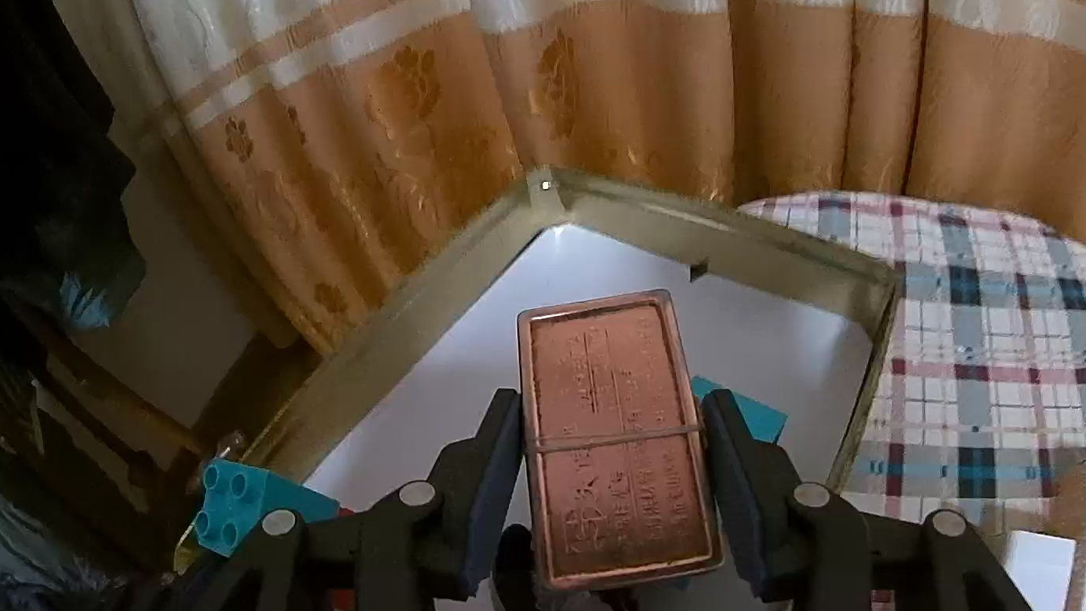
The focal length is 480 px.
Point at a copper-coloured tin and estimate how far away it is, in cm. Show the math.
Position in the image: (615, 453)
Opposite edges: (526, 456), (700, 427)
Size in pixels = sqrt((700 - 526)^2 + (456 - 427)^2) = 176 px
True size: about 4.1 cm
Distance from the camera = focal length * true size / size in pixels = 480 * 4.1 / 176 = 11.2 cm
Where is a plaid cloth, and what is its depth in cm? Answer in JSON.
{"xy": [1016, 332], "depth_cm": 18.7}
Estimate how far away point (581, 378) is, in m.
0.118
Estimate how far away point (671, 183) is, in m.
0.410
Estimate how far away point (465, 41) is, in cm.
42.7
